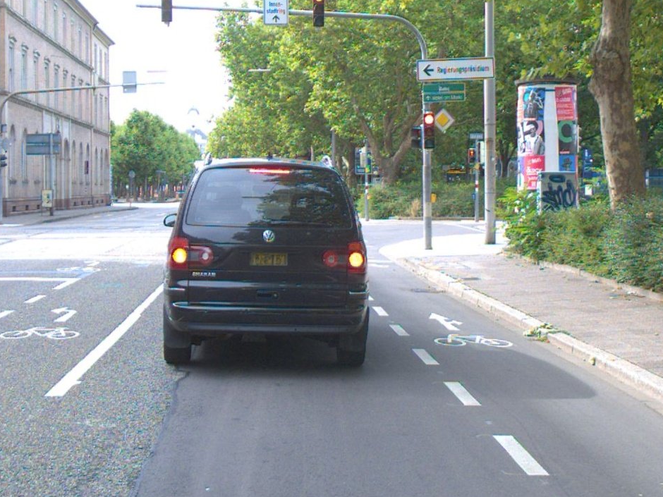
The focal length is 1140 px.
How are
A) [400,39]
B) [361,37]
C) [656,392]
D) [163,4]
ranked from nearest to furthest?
[656,392] < [163,4] < [400,39] < [361,37]

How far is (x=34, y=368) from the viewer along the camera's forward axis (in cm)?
942

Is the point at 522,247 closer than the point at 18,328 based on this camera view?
No

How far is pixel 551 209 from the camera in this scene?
78.5 ft

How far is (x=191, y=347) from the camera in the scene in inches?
368

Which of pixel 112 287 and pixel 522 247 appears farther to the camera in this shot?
pixel 522 247

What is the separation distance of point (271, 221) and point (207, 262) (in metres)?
0.59

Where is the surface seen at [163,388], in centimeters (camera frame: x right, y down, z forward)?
(-128, 101, 869)

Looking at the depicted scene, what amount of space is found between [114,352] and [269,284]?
206 cm

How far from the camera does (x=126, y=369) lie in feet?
31.1

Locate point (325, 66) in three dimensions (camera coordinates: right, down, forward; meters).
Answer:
(-0.29, -7.84, 51.14)

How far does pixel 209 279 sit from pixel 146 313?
15.7 ft

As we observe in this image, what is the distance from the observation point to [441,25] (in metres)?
45.8

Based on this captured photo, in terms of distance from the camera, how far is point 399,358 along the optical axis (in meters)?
10.5

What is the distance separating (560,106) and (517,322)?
1612cm

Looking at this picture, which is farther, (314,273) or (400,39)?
(400,39)

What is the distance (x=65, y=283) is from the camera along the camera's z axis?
17.3 m

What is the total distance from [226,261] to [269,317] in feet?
1.80

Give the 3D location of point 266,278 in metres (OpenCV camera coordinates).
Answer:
(-0.51, 0.23, 9.00)

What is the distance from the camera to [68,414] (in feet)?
25.1

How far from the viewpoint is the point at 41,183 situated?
65.8 m

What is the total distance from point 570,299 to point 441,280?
15.6 ft

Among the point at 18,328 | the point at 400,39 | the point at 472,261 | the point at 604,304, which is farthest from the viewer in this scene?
the point at 400,39
